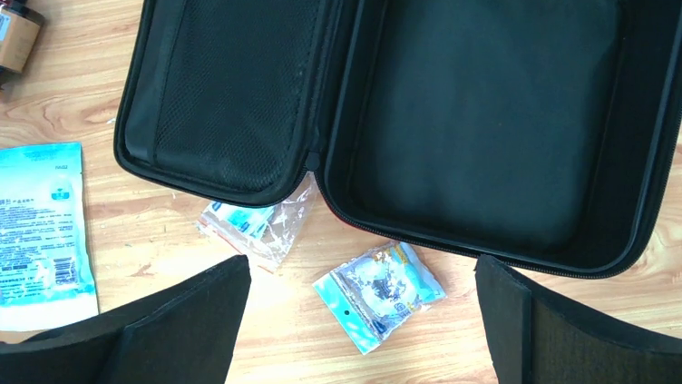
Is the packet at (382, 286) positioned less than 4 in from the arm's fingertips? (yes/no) no
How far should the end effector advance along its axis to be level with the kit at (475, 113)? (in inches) 8.1 in ahead.
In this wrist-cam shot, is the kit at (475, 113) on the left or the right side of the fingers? That's right.
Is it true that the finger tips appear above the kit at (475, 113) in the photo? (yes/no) No.
